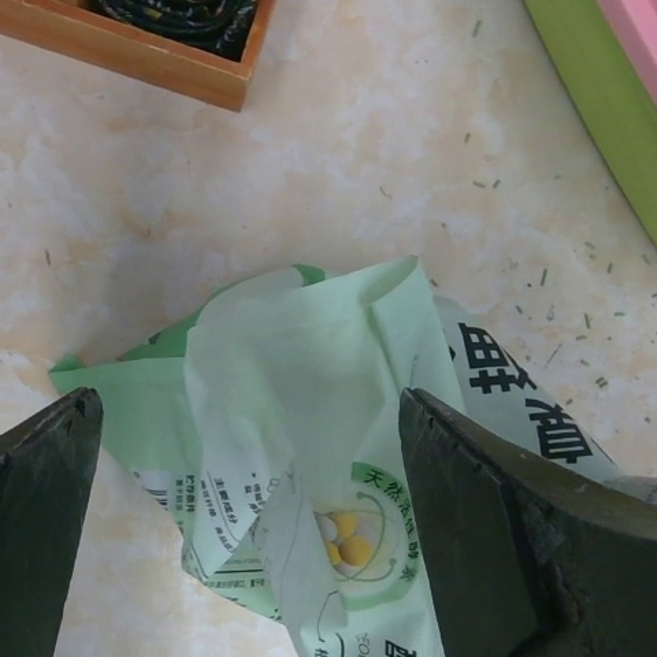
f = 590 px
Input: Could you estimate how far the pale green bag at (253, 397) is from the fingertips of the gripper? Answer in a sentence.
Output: I estimate 4 centimetres.
